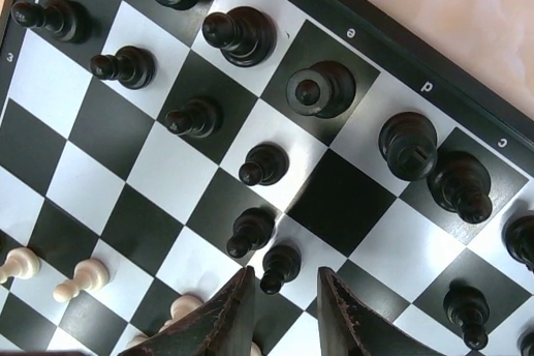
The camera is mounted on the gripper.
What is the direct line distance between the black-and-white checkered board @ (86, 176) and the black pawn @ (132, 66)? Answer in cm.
5.8 centimetres
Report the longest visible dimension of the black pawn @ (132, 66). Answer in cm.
2.2 centimetres
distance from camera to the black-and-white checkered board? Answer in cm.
17.7 centimetres
